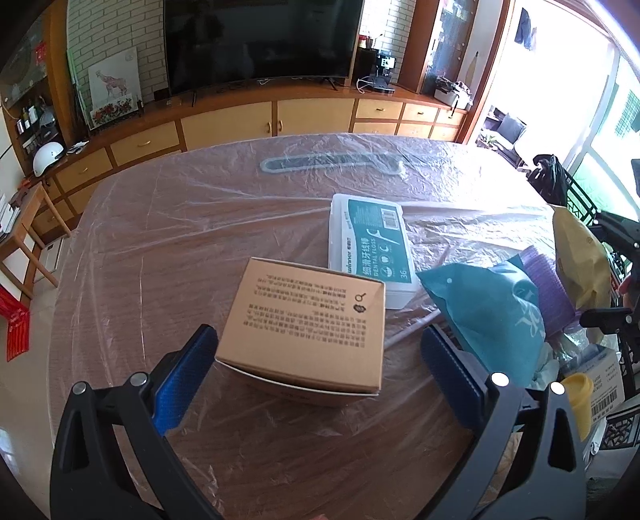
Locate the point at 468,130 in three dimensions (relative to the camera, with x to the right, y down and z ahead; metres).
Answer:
(1.587, -1.387, 1.956)

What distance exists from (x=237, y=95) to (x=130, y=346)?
5.113 feet

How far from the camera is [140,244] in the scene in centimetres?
15.9

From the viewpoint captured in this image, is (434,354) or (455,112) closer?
(434,354)

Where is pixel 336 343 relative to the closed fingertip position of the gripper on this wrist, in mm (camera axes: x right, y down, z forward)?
(7, -6, -47)

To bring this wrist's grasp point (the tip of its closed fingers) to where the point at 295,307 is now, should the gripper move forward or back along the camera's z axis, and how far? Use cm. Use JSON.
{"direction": "back", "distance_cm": 4.1}

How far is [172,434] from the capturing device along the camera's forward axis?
0.09 meters

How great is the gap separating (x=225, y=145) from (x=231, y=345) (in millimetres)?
253

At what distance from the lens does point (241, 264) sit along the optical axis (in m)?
0.16

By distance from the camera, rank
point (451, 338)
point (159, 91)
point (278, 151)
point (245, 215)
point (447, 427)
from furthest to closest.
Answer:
point (159, 91)
point (278, 151)
point (245, 215)
point (451, 338)
point (447, 427)

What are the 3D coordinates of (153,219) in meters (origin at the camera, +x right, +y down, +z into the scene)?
(-0.141, -0.038, 0.176)

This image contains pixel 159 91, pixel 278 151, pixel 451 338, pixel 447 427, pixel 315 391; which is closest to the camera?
pixel 315 391

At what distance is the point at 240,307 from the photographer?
87mm

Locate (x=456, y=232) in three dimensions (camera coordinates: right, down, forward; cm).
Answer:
(13.1, -2.9, 20.5)

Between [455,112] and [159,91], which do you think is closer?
[159,91]

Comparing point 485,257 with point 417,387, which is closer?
point 417,387

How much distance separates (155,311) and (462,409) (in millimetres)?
169

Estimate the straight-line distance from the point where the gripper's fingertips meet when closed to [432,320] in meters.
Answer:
0.08

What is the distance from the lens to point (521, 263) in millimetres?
149

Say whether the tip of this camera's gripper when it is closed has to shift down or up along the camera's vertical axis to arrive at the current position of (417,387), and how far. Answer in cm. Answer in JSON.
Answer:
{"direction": "down", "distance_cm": 3.8}

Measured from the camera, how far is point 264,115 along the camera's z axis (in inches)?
50.46

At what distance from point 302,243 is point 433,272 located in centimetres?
9.2

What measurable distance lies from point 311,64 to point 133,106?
1.22 m

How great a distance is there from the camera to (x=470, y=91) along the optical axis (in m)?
1.63

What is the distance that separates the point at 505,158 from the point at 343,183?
3.12m

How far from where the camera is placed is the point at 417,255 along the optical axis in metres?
0.18

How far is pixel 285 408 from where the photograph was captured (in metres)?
0.11
